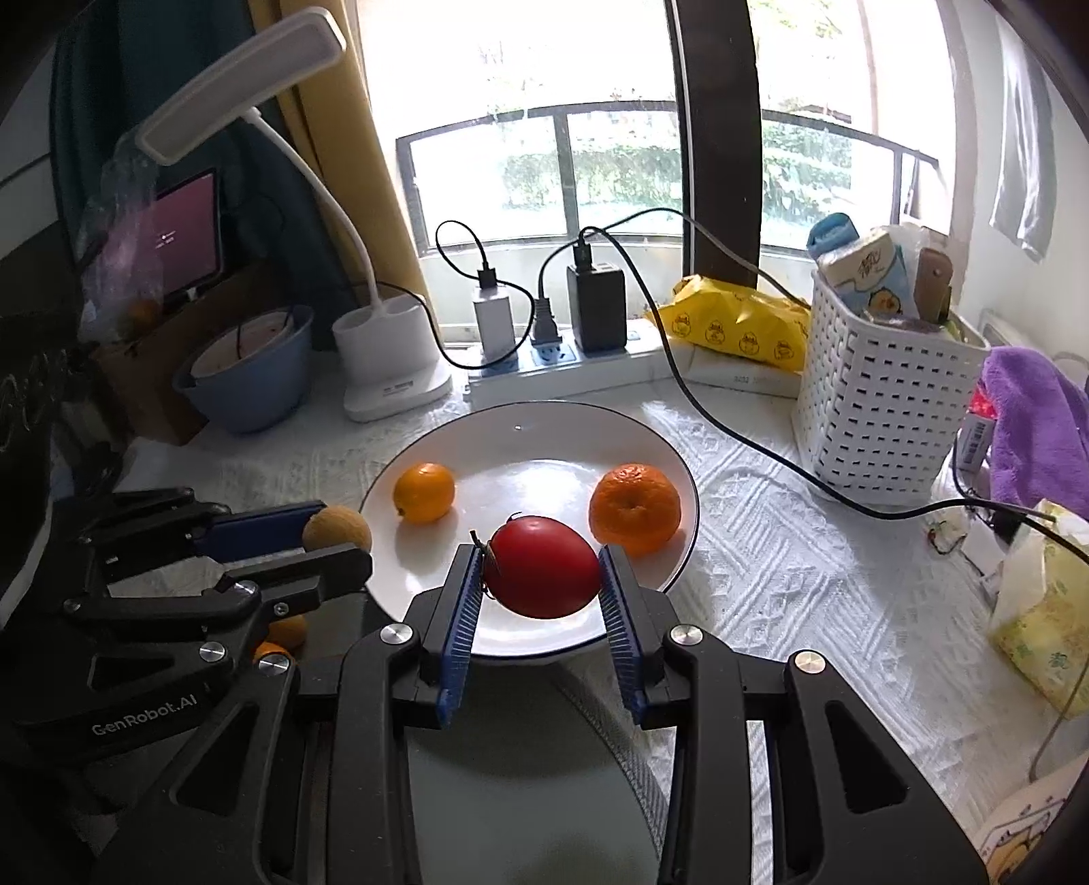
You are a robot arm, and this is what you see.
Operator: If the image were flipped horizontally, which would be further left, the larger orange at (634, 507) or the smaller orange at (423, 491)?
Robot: the larger orange
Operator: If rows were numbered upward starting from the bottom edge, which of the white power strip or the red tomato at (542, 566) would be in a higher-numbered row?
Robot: the white power strip
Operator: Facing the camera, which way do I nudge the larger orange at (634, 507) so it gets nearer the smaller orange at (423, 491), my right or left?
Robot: right
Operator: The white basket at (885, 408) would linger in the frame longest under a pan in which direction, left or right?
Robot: right
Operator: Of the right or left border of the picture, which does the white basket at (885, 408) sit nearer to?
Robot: right
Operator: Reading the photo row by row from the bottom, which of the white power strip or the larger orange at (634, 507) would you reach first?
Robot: the larger orange
